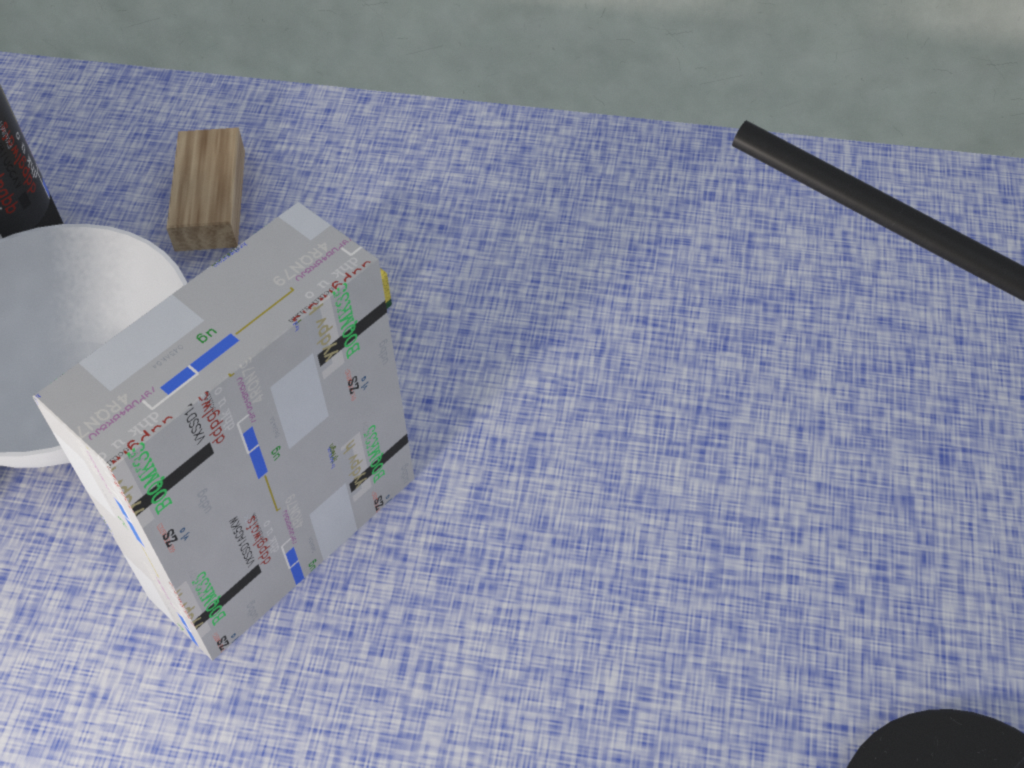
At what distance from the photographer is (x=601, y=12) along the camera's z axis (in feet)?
3.978

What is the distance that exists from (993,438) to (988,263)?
0.471m

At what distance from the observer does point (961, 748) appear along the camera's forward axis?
67.5cm

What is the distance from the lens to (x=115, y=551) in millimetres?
773

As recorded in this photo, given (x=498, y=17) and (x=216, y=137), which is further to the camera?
(x=498, y=17)

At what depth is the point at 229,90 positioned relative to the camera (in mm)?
1019

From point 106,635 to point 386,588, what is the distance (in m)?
0.166

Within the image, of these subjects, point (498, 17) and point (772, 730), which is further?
point (498, 17)

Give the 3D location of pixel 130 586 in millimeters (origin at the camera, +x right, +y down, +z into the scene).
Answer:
(-231, 122, 759)

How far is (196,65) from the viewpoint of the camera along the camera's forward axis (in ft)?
4.471

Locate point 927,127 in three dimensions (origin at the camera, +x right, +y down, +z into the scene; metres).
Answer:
(0.415, -0.256, 1.255)

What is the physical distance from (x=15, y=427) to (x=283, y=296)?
30.7 centimetres

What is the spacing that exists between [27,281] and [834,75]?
776 mm

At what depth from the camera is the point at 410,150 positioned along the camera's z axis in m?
0.974

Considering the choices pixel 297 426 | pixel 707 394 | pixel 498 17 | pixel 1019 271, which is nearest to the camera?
pixel 1019 271

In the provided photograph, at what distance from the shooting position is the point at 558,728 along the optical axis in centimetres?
70.1

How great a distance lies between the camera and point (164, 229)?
931 mm
